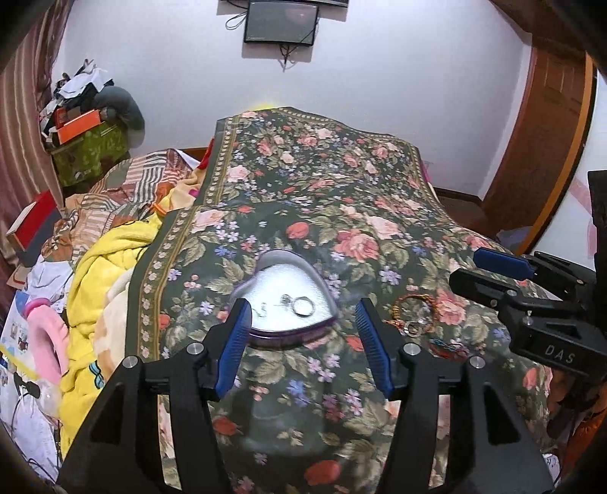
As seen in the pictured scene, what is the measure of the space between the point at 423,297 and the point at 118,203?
2.880 feet

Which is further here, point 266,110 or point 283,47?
point 283,47

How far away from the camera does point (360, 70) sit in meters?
1.11

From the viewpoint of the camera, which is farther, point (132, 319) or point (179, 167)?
point (179, 167)

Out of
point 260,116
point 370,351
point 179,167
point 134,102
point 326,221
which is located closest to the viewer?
point 370,351

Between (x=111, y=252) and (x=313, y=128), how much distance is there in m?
0.69

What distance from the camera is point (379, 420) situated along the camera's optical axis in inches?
6.05

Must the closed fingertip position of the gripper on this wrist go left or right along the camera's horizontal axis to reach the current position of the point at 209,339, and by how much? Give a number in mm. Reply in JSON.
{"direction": "left", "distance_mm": 38}

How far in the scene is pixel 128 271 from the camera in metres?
0.24

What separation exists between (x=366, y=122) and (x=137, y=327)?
1592 millimetres

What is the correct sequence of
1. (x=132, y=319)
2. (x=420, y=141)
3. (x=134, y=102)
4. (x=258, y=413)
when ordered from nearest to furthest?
(x=258, y=413), (x=132, y=319), (x=134, y=102), (x=420, y=141)

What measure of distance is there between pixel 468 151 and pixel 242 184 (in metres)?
1.97

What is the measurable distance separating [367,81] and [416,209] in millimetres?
1072

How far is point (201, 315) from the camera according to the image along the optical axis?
20.5 cm

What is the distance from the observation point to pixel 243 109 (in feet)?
4.03

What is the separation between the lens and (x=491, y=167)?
1.60 m

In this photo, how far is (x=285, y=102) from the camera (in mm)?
1233

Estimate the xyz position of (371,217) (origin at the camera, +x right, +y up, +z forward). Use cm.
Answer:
(10.2, 4.1, 34.4)

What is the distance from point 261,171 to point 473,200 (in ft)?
7.43

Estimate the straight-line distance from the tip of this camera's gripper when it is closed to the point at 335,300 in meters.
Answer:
0.13

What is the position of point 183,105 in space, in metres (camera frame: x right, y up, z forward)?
(-0.759, 0.870, 1.125)

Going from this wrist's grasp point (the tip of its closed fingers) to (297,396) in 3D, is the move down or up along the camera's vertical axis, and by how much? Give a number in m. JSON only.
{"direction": "down", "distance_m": 0.091}

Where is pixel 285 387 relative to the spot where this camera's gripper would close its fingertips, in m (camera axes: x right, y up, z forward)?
(-0.016, -0.085, 0.040)

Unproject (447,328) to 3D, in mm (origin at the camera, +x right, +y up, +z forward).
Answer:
(180, -105, 240)

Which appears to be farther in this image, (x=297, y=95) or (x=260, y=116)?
(x=297, y=95)

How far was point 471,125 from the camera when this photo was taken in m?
1.35

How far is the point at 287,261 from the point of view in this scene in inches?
9.70
